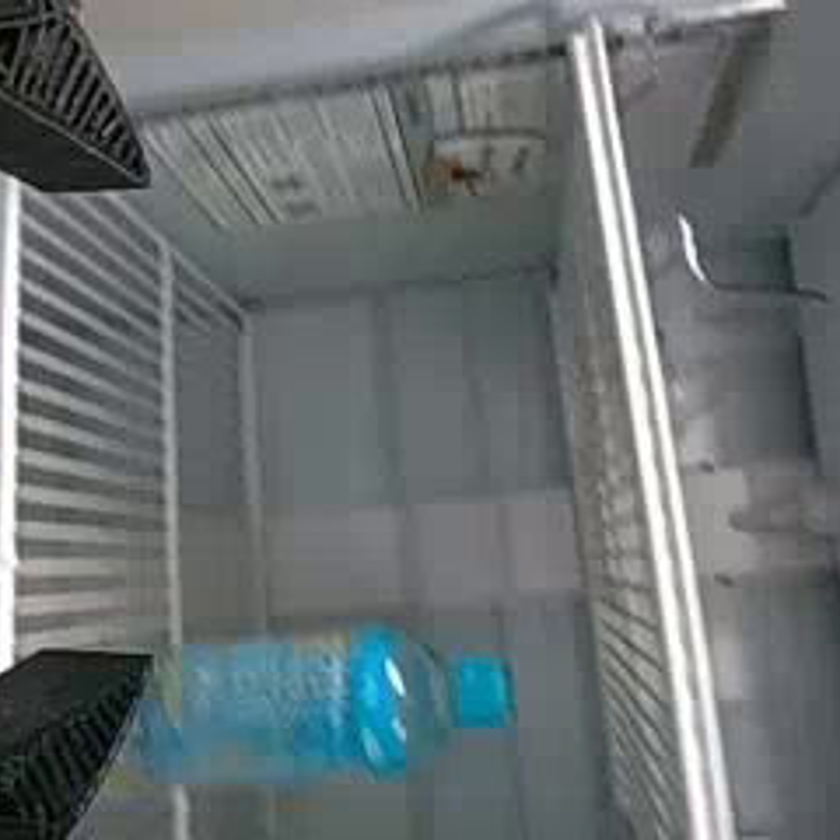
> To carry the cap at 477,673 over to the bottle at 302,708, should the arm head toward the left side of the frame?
yes
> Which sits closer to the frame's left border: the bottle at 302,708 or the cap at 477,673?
the bottle
